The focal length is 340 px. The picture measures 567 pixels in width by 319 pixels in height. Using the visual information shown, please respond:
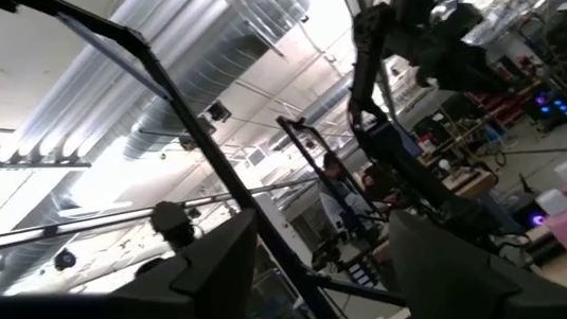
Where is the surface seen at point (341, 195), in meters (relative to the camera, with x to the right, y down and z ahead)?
(0.442, 0.273, 2.590)

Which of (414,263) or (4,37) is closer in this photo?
(414,263)

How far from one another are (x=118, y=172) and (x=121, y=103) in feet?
3.199

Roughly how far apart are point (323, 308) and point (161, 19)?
79.57 inches

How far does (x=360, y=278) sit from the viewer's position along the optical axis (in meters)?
2.109

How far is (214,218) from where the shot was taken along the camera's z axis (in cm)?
526.4

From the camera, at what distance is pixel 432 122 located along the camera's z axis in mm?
4748

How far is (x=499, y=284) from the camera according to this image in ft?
0.196

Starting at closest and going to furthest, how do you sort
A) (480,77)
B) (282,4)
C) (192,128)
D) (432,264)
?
1. (432,264)
2. (480,77)
3. (192,128)
4. (282,4)

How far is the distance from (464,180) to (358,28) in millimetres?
1708

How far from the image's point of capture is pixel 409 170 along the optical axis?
72.6 centimetres

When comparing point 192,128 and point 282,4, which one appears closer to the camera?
point 192,128

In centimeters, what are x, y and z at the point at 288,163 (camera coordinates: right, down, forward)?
(8.4, 6.5, 524.7)

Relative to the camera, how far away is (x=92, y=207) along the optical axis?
3.496 m

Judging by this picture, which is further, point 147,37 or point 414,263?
point 147,37

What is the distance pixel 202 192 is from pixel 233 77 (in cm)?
245.1

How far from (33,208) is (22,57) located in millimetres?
1306

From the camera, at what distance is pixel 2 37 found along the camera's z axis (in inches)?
83.74

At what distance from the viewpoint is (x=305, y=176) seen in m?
5.190

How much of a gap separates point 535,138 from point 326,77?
3.057 m

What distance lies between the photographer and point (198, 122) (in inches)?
34.60

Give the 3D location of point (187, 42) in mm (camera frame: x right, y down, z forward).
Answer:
(-679, -822, 2464)

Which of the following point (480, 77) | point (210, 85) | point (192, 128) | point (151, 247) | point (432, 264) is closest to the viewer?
point (432, 264)
